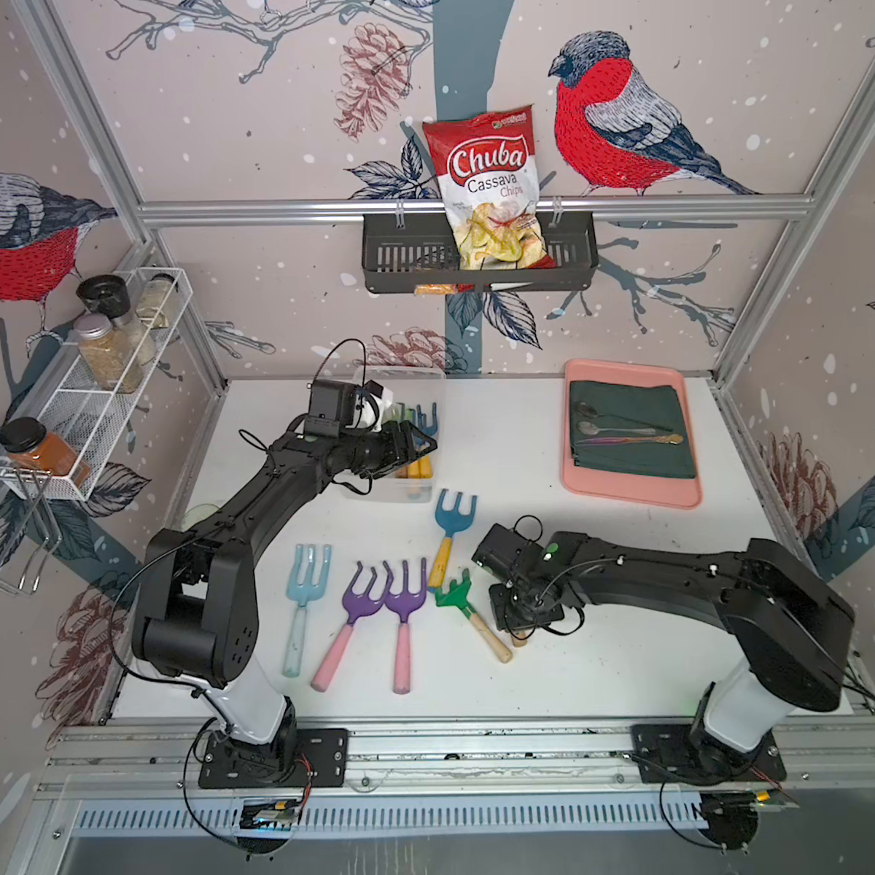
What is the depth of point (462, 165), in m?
0.828
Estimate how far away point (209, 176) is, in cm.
92.9
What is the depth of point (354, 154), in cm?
91.4
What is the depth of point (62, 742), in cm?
77.8
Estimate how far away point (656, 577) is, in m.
0.530
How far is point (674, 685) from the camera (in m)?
0.803
